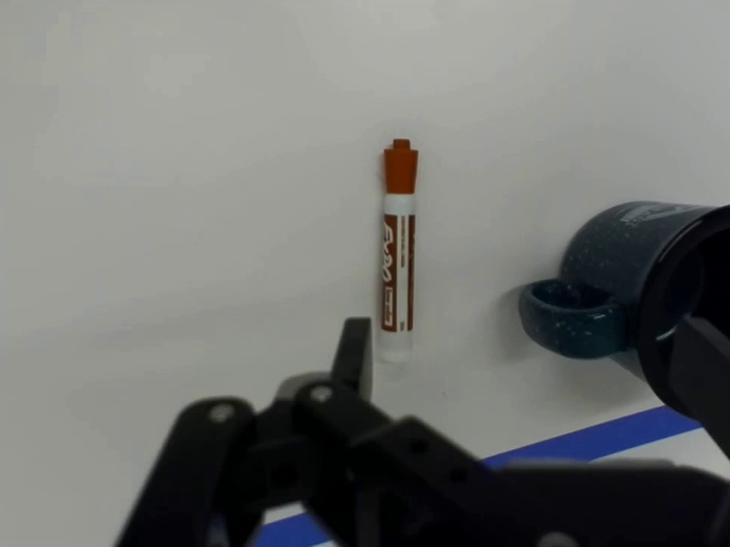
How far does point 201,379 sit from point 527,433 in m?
0.203

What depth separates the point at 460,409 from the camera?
1.126 feet

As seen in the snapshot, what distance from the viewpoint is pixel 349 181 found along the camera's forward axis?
31.1 centimetres

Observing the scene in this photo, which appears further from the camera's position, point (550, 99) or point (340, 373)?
point (550, 99)

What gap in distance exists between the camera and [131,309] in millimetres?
316

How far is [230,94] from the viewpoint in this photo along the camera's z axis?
297 mm

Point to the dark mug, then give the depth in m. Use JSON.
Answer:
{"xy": [624, 251], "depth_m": 0.267}

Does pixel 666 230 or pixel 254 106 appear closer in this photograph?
pixel 666 230

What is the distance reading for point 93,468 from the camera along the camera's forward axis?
1.086ft

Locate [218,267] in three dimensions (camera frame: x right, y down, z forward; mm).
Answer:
(-80, -4, 314)

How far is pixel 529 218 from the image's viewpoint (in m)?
0.323

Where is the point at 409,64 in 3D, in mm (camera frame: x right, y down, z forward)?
(24, -113, 300)

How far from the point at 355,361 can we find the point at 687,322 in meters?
0.093

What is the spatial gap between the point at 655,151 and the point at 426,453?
0.993 feet

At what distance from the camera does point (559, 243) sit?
0.328 metres

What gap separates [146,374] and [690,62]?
0.360m

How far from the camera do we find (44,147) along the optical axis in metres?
0.296

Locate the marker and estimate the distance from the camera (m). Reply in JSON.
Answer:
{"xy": [400, 259], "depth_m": 0.309}

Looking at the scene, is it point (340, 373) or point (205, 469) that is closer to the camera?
point (205, 469)
